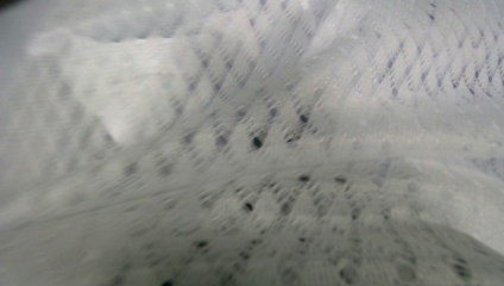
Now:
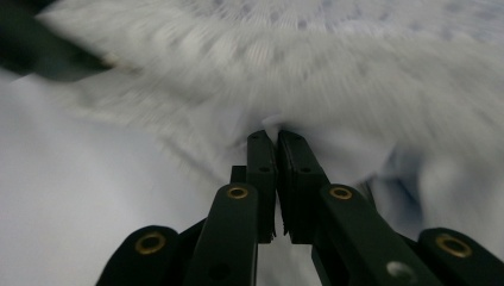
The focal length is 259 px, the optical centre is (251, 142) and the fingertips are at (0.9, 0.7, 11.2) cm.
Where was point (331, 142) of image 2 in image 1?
[219, 242]
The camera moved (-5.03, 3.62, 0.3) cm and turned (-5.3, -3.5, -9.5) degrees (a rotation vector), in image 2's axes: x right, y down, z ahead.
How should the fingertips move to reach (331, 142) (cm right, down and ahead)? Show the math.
Match in image 1: (219, 242)
Lens distortion: small
Without the rotation = (219, 242) rotated by (5.3, 3.5, 9.5) degrees = (222, 210)
Disparity in x = 222 - 331 = -109 px
Pixels from centre = 222 - 251 = -29 px
Depth = (focal length * move right - pixels from centre * move ahead) / disparity = (259 * (-5.03) - (-29) * 0.3) / (-109) = (-1302.77 - (-8.7)) / (-109) = -1294.07 / (-109) = 11.9 cm
Right of the camera = (x - centre x) * depth / focal length = (331 - 251) * 11.9 / 259 = 3.7 cm
Down from the camera = (y - centre y) * depth / focal length = (142 - 142) * 11.9 / 259 = 0.0 cm
Offset = (right, down, depth) - fingertips = (3.7, 0.0, 11.9) - (0.9, 0.7, 11.2) = (2.8, -0.7, 0.7) cm
Is that point where the fingertips would close? maybe
